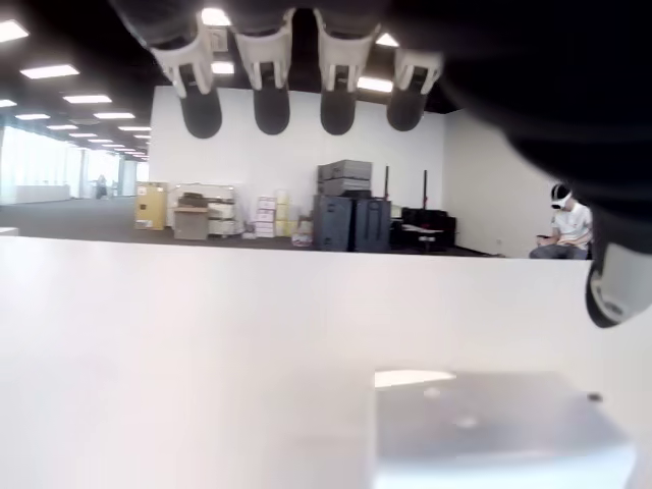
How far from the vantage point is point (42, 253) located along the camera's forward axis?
41.4cm

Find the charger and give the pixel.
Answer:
(498,429)
